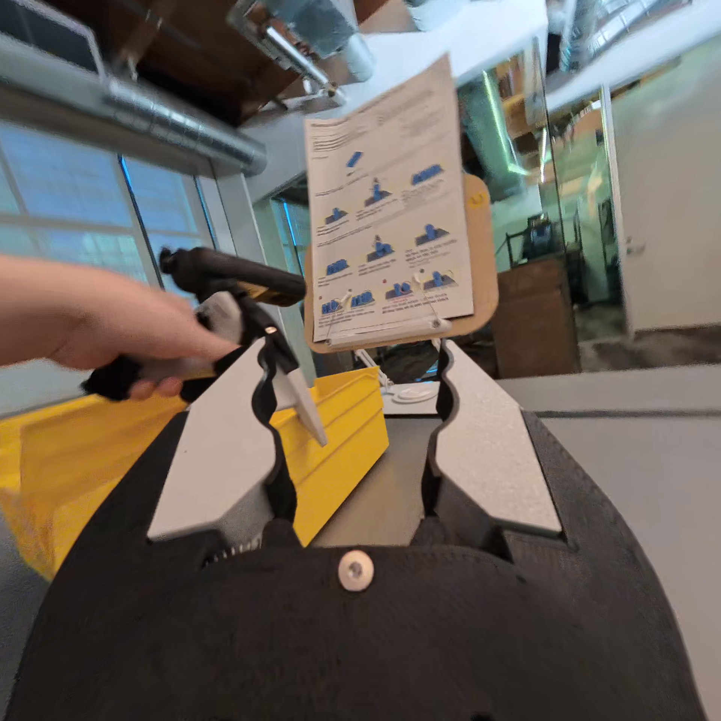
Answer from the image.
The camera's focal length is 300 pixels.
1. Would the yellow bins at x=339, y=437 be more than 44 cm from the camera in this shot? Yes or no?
no
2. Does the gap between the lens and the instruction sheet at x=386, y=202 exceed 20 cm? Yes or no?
yes
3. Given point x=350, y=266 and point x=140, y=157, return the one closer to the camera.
point x=350, y=266
